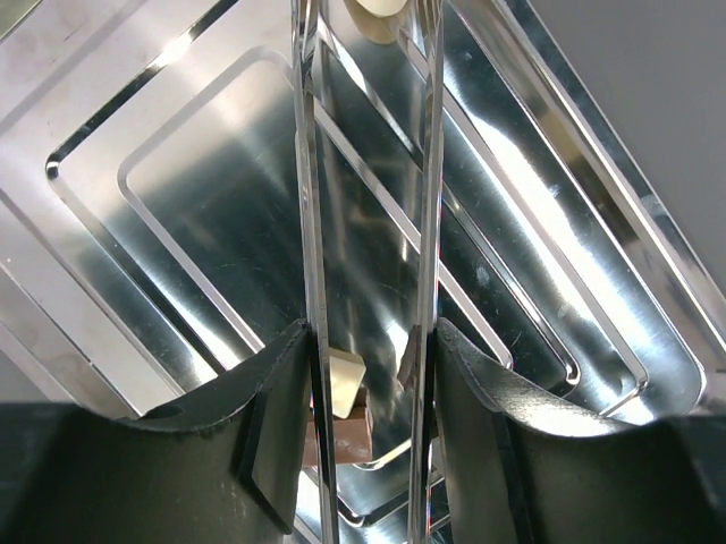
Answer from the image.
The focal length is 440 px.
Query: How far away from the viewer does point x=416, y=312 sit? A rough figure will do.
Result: Along the camera's viewing axis, point x=416, y=312 is 19 centimeters out.
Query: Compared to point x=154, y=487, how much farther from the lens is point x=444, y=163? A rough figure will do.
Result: Point x=444, y=163 is more remote from the camera than point x=154, y=487 by 13 centimeters.
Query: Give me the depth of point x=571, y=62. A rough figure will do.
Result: Seen from the camera, point x=571, y=62 lies at a depth of 18 centimeters.
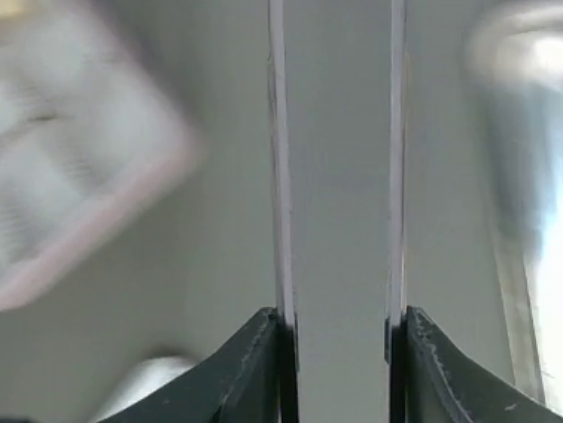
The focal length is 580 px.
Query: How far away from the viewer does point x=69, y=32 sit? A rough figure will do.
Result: Along the camera's viewing axis, point x=69, y=32 is 37 centimeters out.
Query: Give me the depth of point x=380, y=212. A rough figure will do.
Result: Seen from the camera, point x=380, y=212 lies at a depth of 38 centimeters.
